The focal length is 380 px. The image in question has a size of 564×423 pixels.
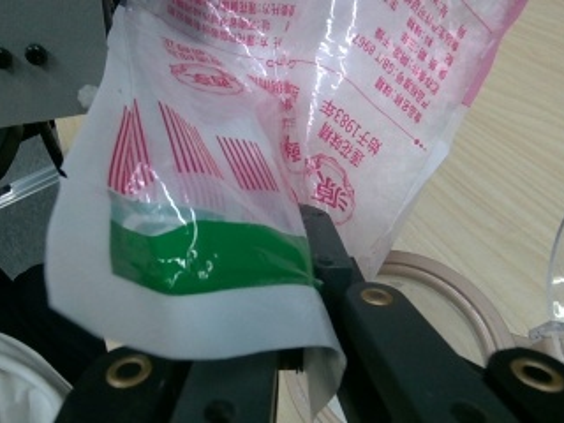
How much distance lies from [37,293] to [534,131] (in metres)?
0.453

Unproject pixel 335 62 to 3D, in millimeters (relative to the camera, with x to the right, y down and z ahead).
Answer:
(20, -55, 144)

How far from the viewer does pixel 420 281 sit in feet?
0.494

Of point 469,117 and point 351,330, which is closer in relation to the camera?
point 351,330

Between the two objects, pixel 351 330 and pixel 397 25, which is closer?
pixel 351 330

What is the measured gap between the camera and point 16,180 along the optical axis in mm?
1356

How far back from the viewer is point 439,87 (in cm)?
15.3

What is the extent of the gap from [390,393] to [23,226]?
4.808 ft

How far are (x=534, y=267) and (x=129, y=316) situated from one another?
25.1 cm

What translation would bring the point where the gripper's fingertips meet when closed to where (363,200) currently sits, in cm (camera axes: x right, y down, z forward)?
(2.9, -1.1, 3.2)

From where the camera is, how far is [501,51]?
13.92 inches

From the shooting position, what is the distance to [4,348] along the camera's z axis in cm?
29.0

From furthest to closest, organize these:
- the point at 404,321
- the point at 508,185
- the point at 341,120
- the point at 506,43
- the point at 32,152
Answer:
1. the point at 32,152
2. the point at 506,43
3. the point at 508,185
4. the point at 341,120
5. the point at 404,321

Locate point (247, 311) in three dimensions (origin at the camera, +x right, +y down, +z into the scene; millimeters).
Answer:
(-6, 17, 67)

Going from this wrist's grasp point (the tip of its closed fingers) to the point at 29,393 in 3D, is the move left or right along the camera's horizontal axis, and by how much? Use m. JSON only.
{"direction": "left", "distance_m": 0.198}

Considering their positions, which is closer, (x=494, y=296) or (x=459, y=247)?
(x=494, y=296)

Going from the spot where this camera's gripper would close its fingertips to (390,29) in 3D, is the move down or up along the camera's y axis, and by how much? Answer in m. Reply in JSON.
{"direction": "up", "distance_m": 0.077}

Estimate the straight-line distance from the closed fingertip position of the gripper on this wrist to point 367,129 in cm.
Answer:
5.4

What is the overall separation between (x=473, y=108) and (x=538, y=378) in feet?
1.000

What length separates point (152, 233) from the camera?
0.230 ft

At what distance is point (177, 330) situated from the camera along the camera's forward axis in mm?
62

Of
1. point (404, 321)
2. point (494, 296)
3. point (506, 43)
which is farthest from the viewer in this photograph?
point (506, 43)

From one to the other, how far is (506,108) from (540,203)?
9.3cm

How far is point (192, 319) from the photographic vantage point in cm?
6.3

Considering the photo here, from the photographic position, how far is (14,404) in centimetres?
27.6

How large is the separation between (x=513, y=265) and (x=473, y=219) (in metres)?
0.037

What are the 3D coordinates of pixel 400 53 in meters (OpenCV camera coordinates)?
(0.046, -0.061, 0.150)
